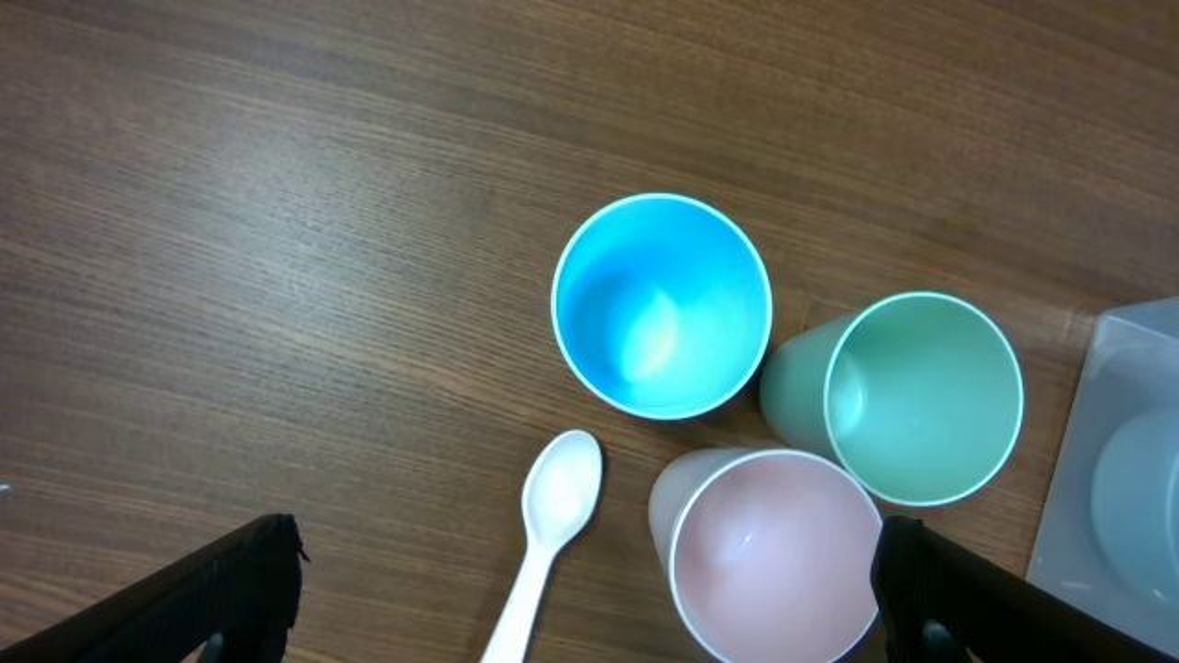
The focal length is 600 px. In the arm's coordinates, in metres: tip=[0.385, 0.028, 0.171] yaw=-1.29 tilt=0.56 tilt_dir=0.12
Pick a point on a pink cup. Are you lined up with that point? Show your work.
Pink cup: at (763, 514)
Spot straight below the gripper: (547, 445)
Error right in the picture ≈ 0.092 m
Error up in the picture ≈ -0.028 m
Picture right, in the arm's axes = (cos(yaw), sin(yaw)) = (cos(-1.29), sin(-1.29)) = (0.277, -0.961)
Picture up, in the arm's axes = (-sin(yaw), cos(yaw)) = (0.961, 0.277)
Move = error right · picture right + error up · picture up = 0.092 · (0.277, -0.961) + (-0.028) · (0.961, 0.277) = (-0.001, -0.096) m
Target = tip + move = (0.385, 0.028) + (-0.001, -0.096) = (0.384, -0.068) m
Length of the move = √((-0.001)² + (-0.096)²) = 0.096 m
Lined up (within 0.02 m)? 0.096 ≥ 0.02, so no
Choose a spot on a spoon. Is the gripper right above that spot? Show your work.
Spoon: at (562, 481)
Spot straight below the gripper: (547, 445)
Error right in the picture ≈ 0.008 m
Error up in the picture ≈ -0.017 m
Picture right, in the arm's axes = (cos(yaw), sin(yaw)) = (cos(-1.29), sin(-1.29)) = (0.277, -0.961)
Picture up, in the arm's axes = (-sin(yaw), cos(yaw)) = (0.961, 0.277)
Move = error right · picture right + error up · picture up = 0.008 · (0.277, -0.961) + (-0.017) · (0.961, 0.277) = (-0.014, -0.012) m
Target = tip + move = (0.385, 0.028) + (-0.014, -0.012) = (0.371, 0.016) m
Length of the move = √((-0.014)² + (-0.012)²) = 0.018 m
Lined up (within 0.02 m)? 0.018 < 0.02, so yes
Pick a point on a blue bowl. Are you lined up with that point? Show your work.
Blue bowl: at (660, 282)
Spot straight below the gripper: (547, 445)
Error right in the picture ≈ 0.051 m
Error up in the picture ≈ 0.075 m
Picture right, in the arm's axes = (cos(yaw), sin(yaw)) = (cos(-1.29), sin(-1.29)) = (0.277, -0.961)
Picture up, in the arm's axes = (-sin(yaw), cos(yaw)) = (0.961, 0.277)
Move = error right · picture right + error up · picture up = 0.051 · (0.277, -0.961) + 0.075 · (0.961, 0.277) = (0.086, -0.028) m
Target = tip + move = (0.385, 0.028) + (0.086, -0.028) = (0.471, 0.000) m
Length of the move = √(0.086² + (-0.028)²) = 0.090 m
Lined up (within 0.02 m)? 0.090 ≥ 0.02, so no
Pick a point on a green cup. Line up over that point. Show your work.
Green cup: at (894, 385)
Spot straight below the gripper: (547, 445)
Error right in the picture ≈ 0.159 m
Error up in the picture ≈ 0.028 m
Picture right, in the arm's axes = (cos(yaw), sin(yaw)) = (cos(-1.29), sin(-1.29)) = (0.277, -0.961)
Picture up, in the arm's axes = (-sin(yaw), cos(yaw)) = (0.961, 0.277)
Move = error right · picture right + error up · picture up = 0.159 · (0.277, -0.961) + 0.028 · (0.961, 0.277) = (0.071, -0.145) m
Target = tip + move = (0.385, 0.028) + (0.071, -0.145) = (0.456, -0.117) m
Length of the move = √(0.071² + (-0.145)²) = 0.161 m
Already lined up (within 0.02 m)? 0.161 ≥ 0.02, so no
